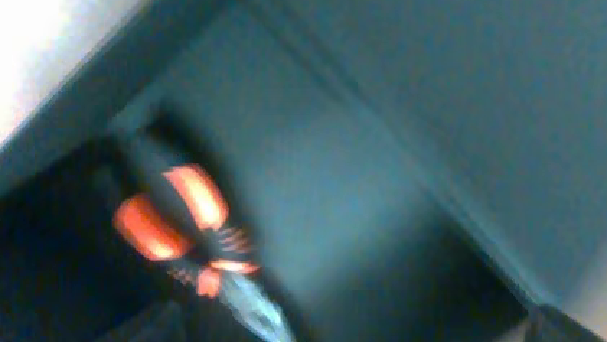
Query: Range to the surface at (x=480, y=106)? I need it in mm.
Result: 230 mm
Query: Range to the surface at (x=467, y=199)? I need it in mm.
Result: 242 mm
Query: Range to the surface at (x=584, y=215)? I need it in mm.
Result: 236 mm
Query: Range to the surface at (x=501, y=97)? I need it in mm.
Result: 228 mm
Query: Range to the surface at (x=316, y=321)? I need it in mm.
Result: 269 mm
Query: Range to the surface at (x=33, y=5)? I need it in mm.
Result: 249 mm
